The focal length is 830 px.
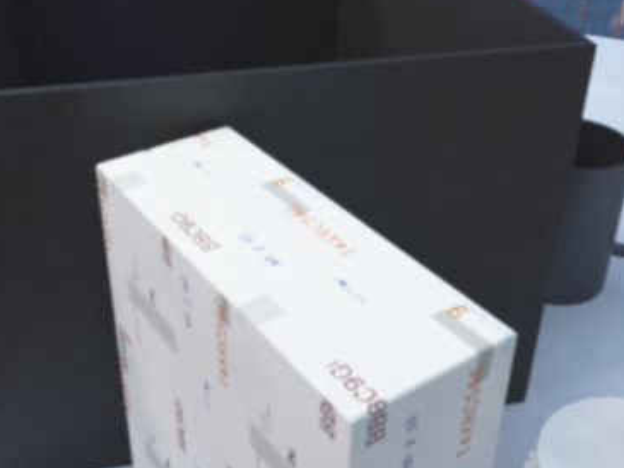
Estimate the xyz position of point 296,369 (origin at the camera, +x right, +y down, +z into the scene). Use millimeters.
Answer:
(-4, 37, 227)

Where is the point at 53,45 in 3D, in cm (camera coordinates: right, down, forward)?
(-22.7, -16.6, 70.4)

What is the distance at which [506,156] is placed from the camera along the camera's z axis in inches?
15.54

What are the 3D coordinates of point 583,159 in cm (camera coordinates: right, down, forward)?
(18.9, -5.2, 58.5)

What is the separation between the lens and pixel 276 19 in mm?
742

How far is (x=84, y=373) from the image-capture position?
405 mm

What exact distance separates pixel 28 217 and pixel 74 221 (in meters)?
0.020

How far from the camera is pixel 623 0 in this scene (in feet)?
5.530

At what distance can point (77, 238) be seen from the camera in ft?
1.188

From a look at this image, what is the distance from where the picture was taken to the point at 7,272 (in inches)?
14.28

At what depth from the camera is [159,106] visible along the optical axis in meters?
0.337

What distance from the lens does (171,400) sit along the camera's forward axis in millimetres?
327

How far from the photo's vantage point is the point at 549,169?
0.406 m
